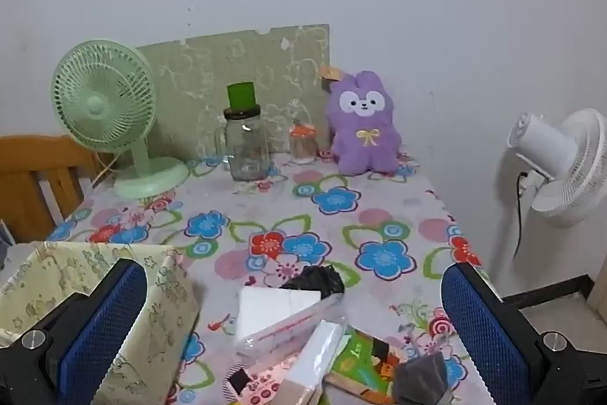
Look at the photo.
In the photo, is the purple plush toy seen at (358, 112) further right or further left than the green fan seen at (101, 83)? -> right
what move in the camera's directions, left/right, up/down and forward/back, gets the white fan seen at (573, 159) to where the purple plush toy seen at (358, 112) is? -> left by 49.0 cm / up by 9.1 cm / forward by 7.9 cm
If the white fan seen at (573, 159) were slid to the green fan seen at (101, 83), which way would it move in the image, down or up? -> up
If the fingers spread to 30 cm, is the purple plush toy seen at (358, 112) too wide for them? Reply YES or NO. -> NO
